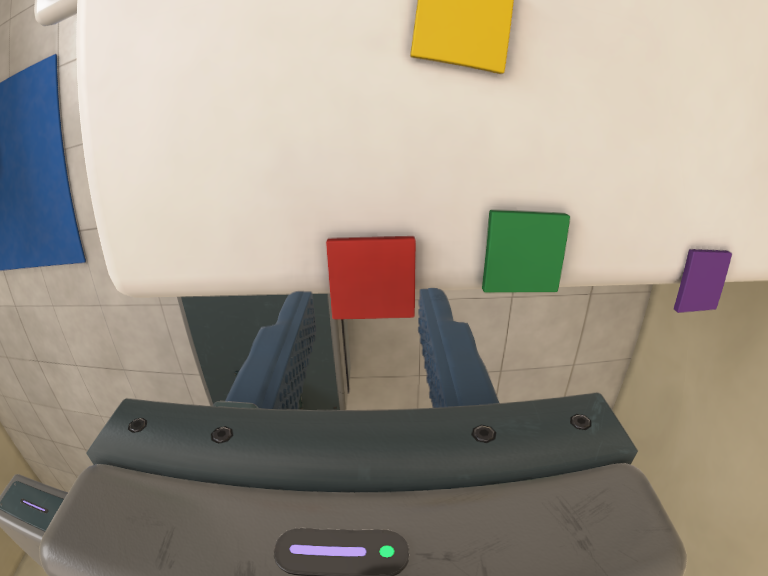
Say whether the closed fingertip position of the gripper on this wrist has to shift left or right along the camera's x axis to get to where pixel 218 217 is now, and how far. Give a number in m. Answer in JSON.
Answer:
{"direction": "left", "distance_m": 0.078}

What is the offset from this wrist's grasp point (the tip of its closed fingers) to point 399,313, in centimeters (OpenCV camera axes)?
(1.5, 0.4, 4.2)

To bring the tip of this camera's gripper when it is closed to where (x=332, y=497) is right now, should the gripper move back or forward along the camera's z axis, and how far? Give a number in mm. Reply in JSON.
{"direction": "back", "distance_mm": 108}

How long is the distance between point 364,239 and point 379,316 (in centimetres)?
4.3

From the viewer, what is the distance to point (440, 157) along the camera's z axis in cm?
17.7

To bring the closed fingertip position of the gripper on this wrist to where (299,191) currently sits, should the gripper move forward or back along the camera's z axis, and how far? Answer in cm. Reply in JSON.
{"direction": "forward", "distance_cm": 2.0}

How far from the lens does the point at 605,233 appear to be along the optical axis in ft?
0.633

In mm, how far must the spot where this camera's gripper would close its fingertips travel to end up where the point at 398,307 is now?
43

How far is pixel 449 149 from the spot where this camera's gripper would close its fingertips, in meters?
0.085

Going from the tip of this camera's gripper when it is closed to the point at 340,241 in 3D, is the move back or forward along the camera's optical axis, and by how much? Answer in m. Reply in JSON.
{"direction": "forward", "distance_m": 0.025}

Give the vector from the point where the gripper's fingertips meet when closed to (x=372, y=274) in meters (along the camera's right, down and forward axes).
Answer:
(0.002, -0.016, 0.032)

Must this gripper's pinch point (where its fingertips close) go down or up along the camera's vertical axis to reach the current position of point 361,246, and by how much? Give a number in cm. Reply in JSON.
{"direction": "up", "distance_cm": 3.0}

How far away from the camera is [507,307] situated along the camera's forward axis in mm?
1232

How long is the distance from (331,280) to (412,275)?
0.041 m

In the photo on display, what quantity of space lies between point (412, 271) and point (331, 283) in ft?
0.136

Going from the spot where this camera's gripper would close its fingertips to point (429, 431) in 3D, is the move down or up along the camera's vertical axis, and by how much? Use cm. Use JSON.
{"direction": "down", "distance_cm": 1.7}

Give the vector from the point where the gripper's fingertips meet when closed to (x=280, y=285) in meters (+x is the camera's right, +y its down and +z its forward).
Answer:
(-0.049, -0.011, 0.043)

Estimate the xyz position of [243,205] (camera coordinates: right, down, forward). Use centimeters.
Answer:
(-7.1, -4.2, 18.5)

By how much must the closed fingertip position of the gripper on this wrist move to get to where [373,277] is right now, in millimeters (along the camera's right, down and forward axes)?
(2, -15, 33)

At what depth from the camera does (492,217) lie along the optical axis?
18.4 centimetres
